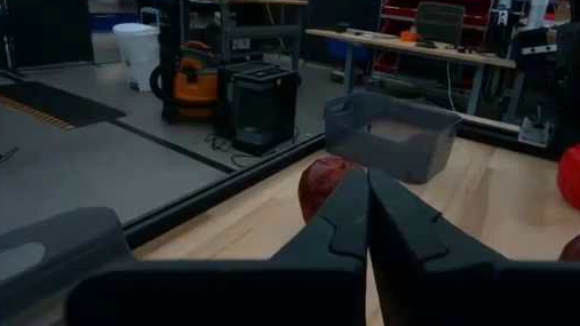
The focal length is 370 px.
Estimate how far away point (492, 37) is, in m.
3.004
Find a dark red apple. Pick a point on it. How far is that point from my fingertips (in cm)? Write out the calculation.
Where the fingertips would meet: at (372, 188), depth ≈ 11.0 cm
Dark red apple: at (324, 173), depth ≈ 35.7 cm
Ahead = object depth - fingertip depth = 35.7 - 11.0 = 24.7 cm
Right of the fingertips ≈ -2.3 cm
Down from the fingertips ≈ 2.9 cm
Distance = sqrt(ahead^2 + right^2 + down^2) = sqrt(24.7^2 + (-2.3)^2 + 2.9^2) = 25.0 cm
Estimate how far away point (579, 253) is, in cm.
30.3
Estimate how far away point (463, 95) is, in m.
3.161
